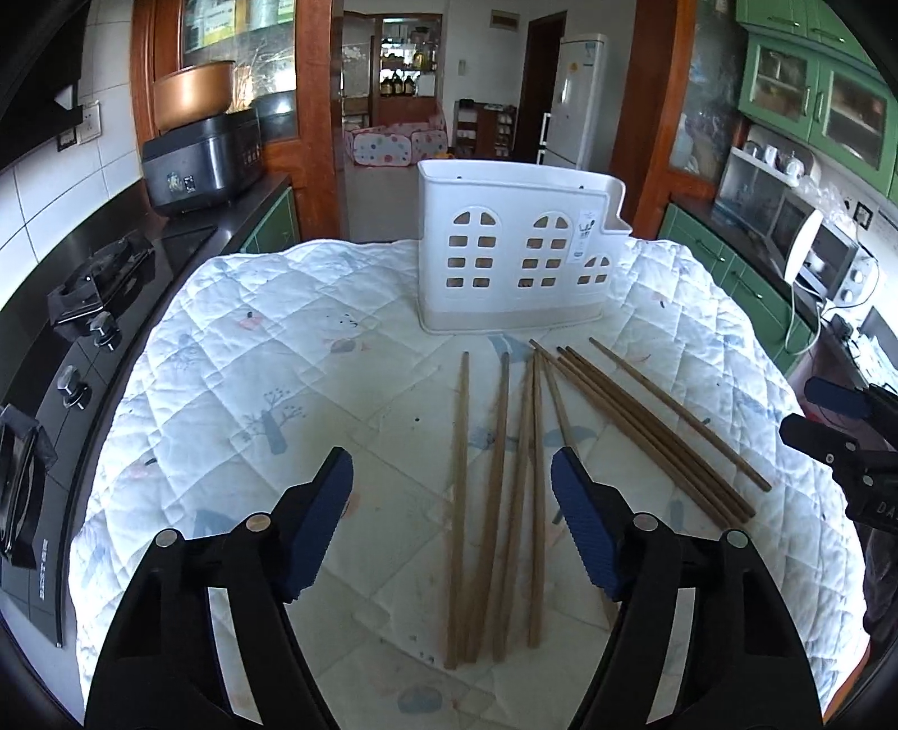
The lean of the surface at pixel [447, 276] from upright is 0 deg.
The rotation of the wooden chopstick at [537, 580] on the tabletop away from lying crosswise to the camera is 87 deg.
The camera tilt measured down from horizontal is 47 deg.
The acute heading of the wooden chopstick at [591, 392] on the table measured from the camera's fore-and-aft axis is 64 deg.
